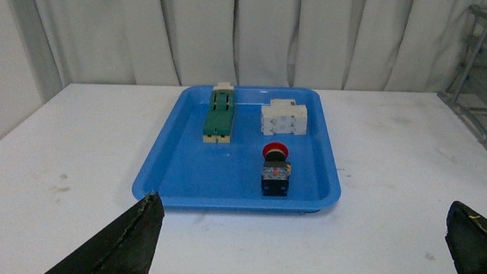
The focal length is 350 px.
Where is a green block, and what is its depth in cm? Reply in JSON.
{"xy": [220, 114], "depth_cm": 59.0}
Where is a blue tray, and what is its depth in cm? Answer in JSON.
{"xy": [175, 172], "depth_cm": 50.6}
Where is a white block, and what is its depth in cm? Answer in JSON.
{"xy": [284, 119], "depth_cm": 57.7}
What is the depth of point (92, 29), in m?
0.66
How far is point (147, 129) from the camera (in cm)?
60.2
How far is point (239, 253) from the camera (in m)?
0.39
